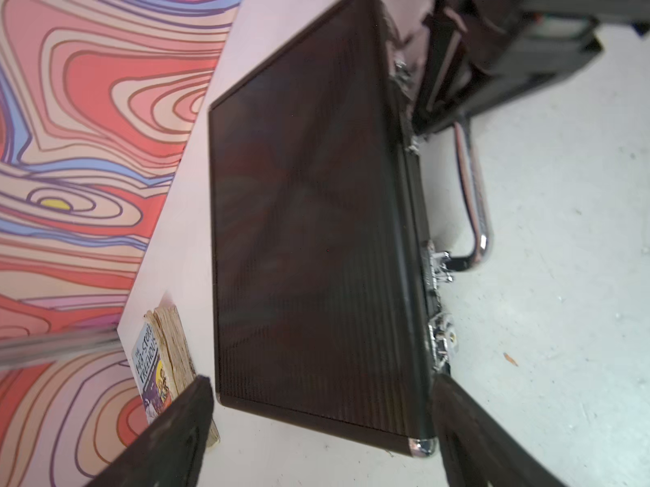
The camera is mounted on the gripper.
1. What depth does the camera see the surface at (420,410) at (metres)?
0.157
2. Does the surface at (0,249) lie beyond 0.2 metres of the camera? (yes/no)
Yes.
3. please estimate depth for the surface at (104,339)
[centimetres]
56.0
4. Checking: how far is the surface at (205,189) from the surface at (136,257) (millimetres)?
261
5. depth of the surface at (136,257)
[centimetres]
53.5
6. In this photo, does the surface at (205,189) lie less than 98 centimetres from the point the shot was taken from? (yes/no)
Yes.
